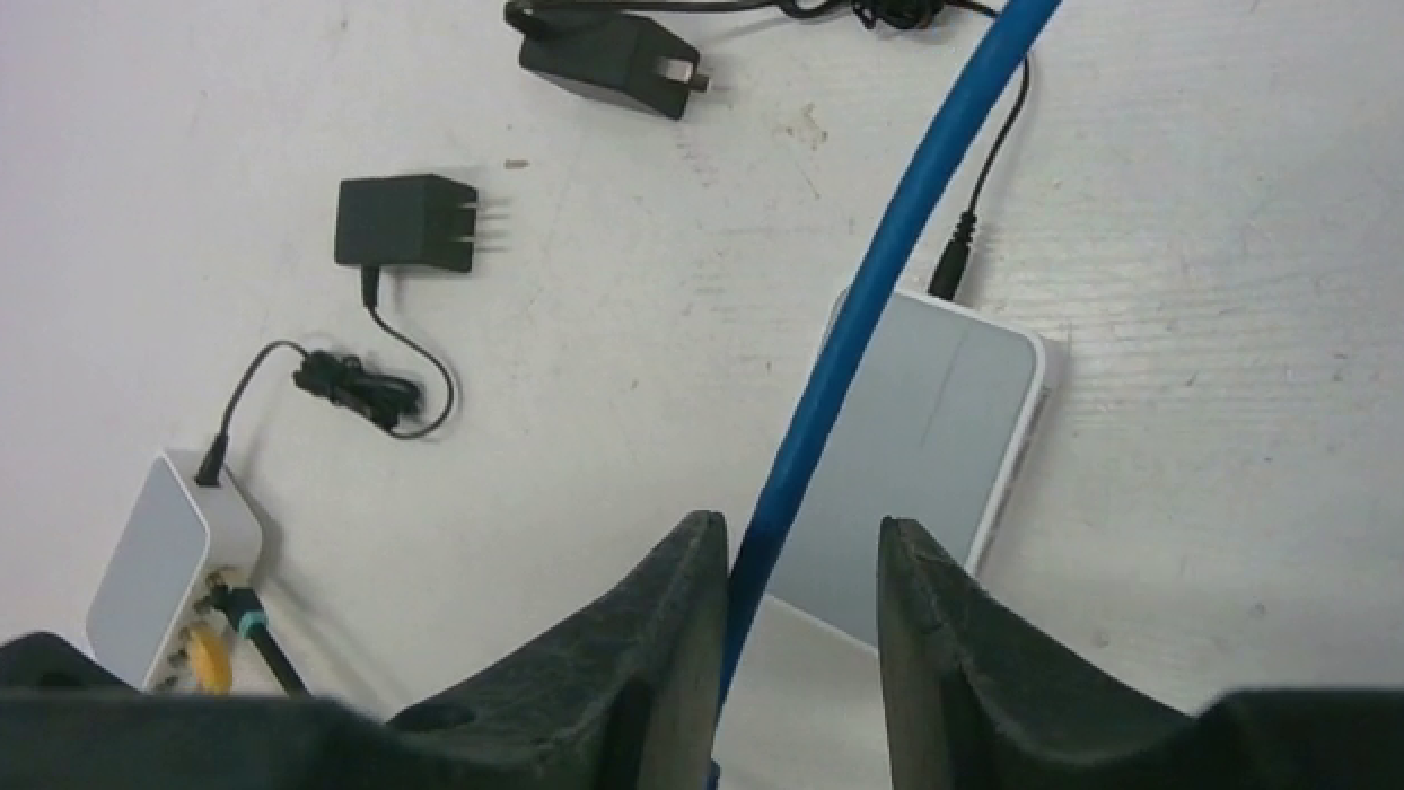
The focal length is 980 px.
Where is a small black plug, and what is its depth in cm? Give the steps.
Pixel: (612, 55)
Opposite edges: (522, 33), (708, 81)
Size in the image = √((708 - 522)² + (81 - 33)²) = 192 px
Real size ≈ 6.5 cm
Distance = focal length × real size / size in the image = 980 × 6.5 / 192 = 33.2 cm
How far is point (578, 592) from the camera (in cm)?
35.9
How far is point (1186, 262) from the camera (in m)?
0.275
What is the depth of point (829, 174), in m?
0.323
